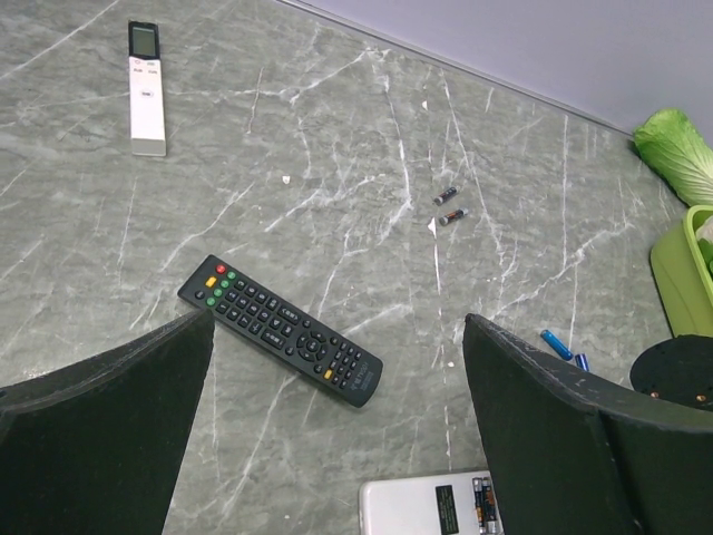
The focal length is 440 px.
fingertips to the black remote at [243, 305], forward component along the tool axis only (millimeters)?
roughly 131 mm
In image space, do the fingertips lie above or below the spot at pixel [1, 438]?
above
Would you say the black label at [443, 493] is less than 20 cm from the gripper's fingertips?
no
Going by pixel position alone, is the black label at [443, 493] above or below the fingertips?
below
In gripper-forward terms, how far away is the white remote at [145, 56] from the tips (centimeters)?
roughly 35.7 cm
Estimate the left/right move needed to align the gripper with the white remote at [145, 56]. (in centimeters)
left 20.9 cm
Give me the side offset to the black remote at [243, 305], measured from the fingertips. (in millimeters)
left 91 mm
